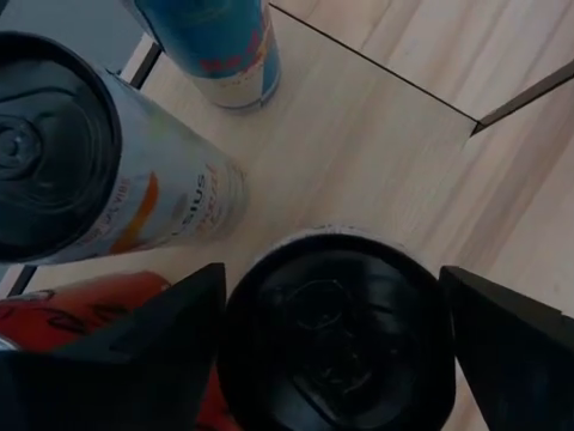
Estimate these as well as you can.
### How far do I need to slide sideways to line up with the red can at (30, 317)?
Left by 10.7 cm.

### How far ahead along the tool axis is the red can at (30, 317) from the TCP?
1.7 cm.

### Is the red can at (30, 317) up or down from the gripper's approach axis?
Down.

